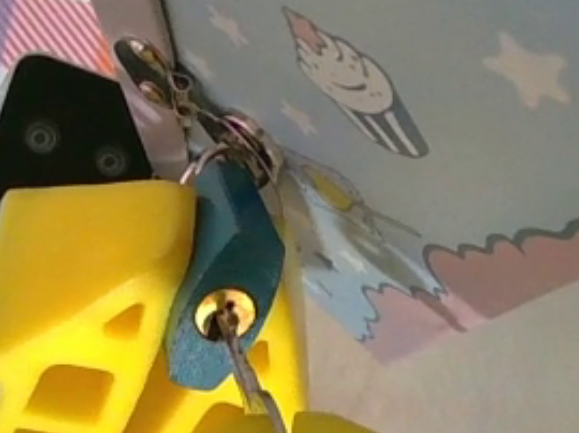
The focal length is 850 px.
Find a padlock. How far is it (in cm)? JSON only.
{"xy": [241, 249], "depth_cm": 11.0}
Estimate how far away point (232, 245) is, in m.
0.11
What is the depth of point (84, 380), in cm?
12.1
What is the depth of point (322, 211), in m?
0.13
